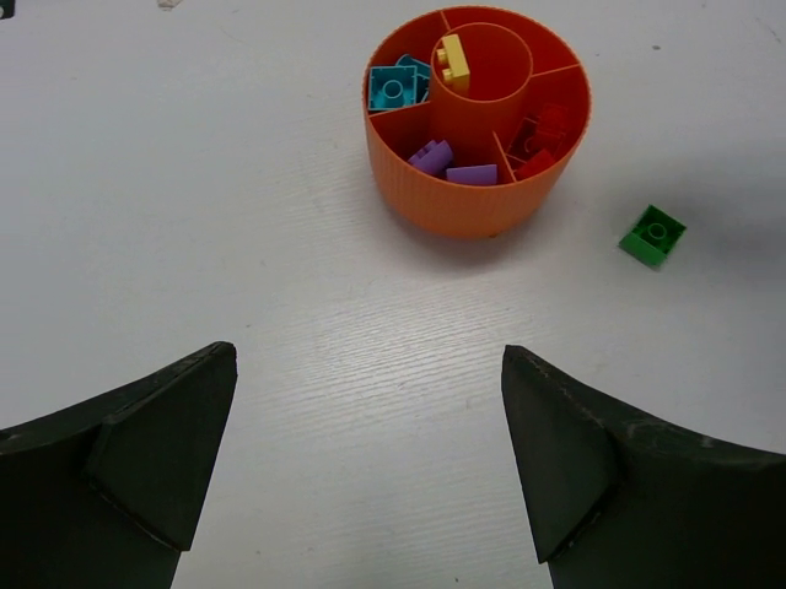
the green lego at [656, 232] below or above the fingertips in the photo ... above
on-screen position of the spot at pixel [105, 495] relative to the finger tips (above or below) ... below
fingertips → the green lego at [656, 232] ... 313 mm
